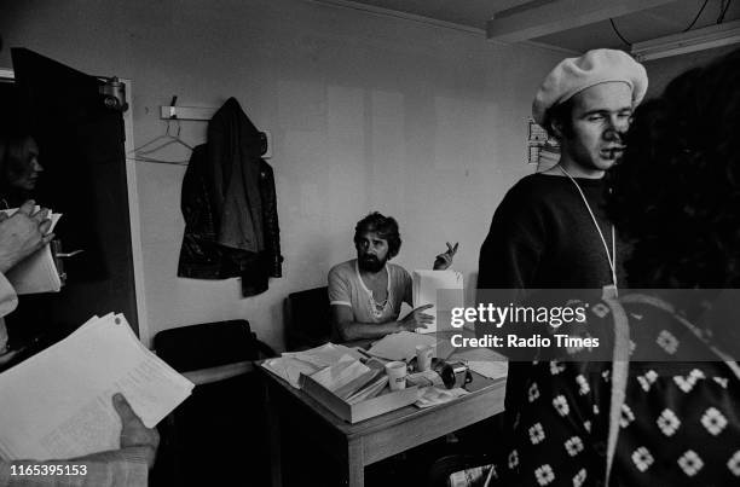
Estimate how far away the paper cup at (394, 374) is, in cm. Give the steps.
Edges: (395, 361), (395, 391)
True size: about 10.0 cm
Size in the image = 391 - 361 = 30 px
Focal length: about 480 px
Depth = focal length * true size / size in the image = 480 * 10.0 / 30 = 160.0 cm
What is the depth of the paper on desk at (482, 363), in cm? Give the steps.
Edges: (454, 351), (507, 375)
True size: about 23.7 cm
Size in the image = sqrt((507 - 454)^2 + (375 - 351)^2) = 58 px
Depth = focal length * true size / size in the image = 480 * 23.7 / 58 = 196.1 cm
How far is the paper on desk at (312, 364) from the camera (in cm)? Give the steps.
Edges: (261, 365), (365, 356)
True size: about 41.3 cm
Size in the image = sqrt((365 - 261)^2 + (365 - 356)^2) = 104 px
Depth = focal length * true size / size in the image = 480 * 41.3 / 104 = 190.6 cm
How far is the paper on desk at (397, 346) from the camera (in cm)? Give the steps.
Edges: (367, 351), (436, 351)
True size: about 29.0 cm
Size in the image = 436 - 367 = 69 px
Depth = focal length * true size / size in the image = 480 * 29.0 / 69 = 201.7 cm
